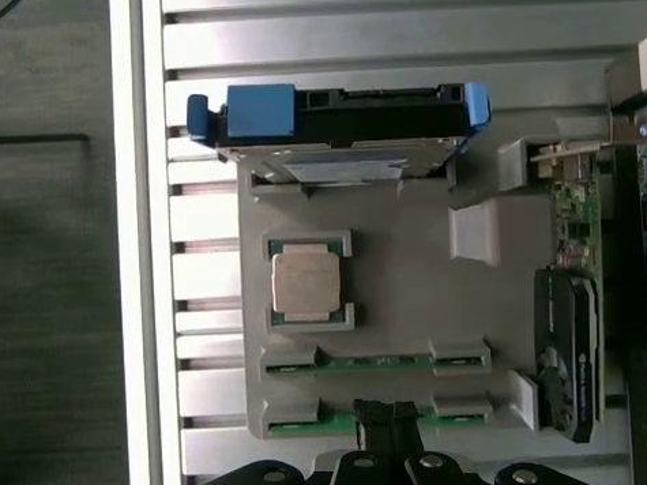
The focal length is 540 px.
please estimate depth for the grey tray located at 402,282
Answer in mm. 356
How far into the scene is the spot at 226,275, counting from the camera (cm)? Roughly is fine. 37
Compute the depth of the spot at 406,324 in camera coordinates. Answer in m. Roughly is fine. 0.36
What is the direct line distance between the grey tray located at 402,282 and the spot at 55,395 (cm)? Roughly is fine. 116
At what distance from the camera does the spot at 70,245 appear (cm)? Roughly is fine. 126
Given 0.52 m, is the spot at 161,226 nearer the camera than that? Yes.
